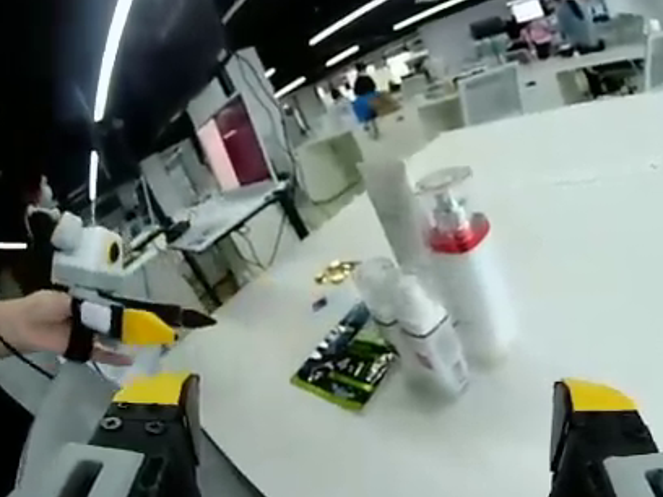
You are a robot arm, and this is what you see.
Could you estimate how far point (439,62) is from the camera? Answer in a sentence.
Answer: Measured from the camera, point (439,62) is 4740 millimetres away.
Based on this photo, what's the distance between point (439,62) and point (449,161)? Answer in a sentence.
Answer: The segment joining point (439,62) and point (449,161) has a length of 4996 millimetres.
What's the camera depth reading for point (277,375)? Answer in a sentence.
Answer: Point (277,375) appears at a camera distance of 384 millimetres.
Estimate how far point (450,179) lies from point (277,375) in the physical scene. Answer in a sentence.
Answer: In the real scene, point (277,375) and point (450,179) are separated by 298 millimetres, point to point.
Of the two, point (424,18) and point (501,427), which one is farther back? Answer in a sentence.
Answer: When point (424,18) and point (501,427) are compared by camera distance, the farther is point (424,18).
distance camera point (449,161)
Answer in a sentence.
Answer: Along the camera's viewing axis, point (449,161) is 830 millimetres out.
